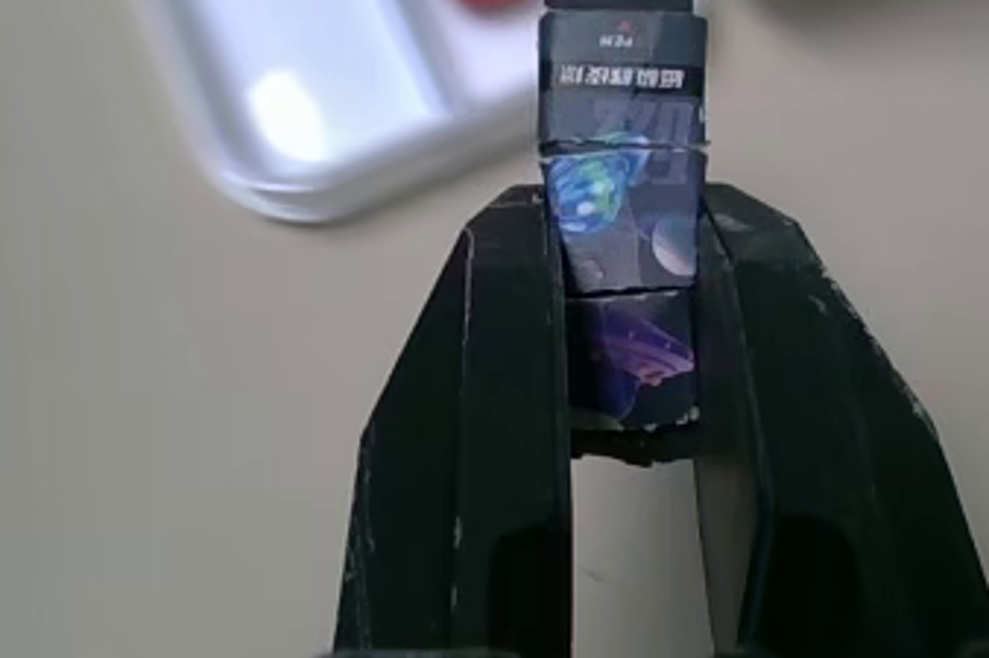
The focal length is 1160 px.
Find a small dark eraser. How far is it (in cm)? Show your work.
Position in the image: (636, 378)
Endpoints: (628, 297), (637, 428)
Span in the image = √((637 − 628)² + (428 − 297)²) = 131 px
Real span ≈ 1.3 cm
Depth = focal length × real span / span in the image = 1160 × 1.3 / 131 = 11.5 cm
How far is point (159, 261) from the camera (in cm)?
18.7
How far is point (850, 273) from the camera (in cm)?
19.0
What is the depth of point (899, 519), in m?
0.081
